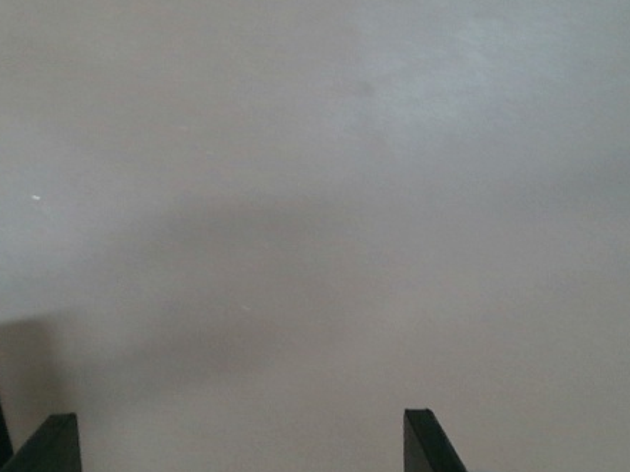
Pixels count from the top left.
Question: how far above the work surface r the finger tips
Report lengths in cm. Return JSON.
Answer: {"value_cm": 28.8}

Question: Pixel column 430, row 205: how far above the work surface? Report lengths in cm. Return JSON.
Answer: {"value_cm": 0.0}

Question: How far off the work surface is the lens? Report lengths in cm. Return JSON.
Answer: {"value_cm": 44.2}

